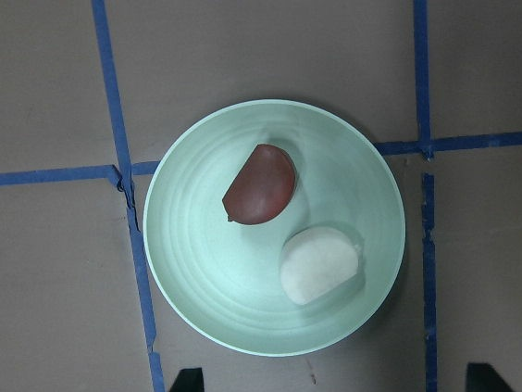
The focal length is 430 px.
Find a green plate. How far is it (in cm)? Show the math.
Location: (215, 266)
Endpoints: (143, 227), (403, 227)
Size in pixels = 403 - 143 = 260 px
Real size ~ 19.9 cm
Distance from the camera = focal length * real size / size in pixels = 430 * 19.9 / 260 = 32.9 cm
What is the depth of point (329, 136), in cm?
32.4
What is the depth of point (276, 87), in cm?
33.2
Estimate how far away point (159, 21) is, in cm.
32.5
